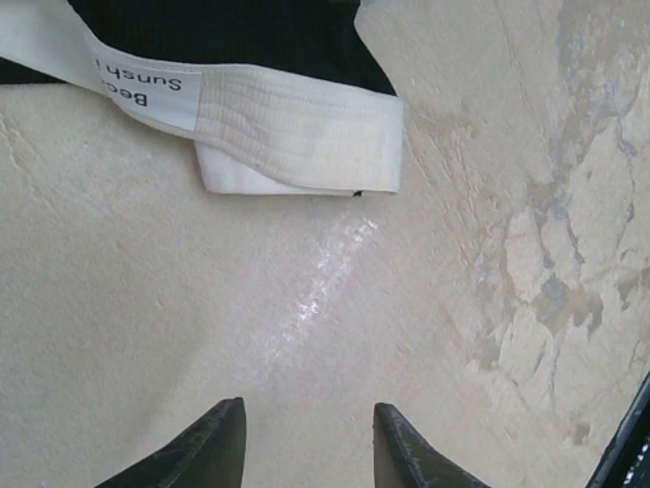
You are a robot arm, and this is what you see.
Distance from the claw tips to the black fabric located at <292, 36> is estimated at fourteen centimetres.
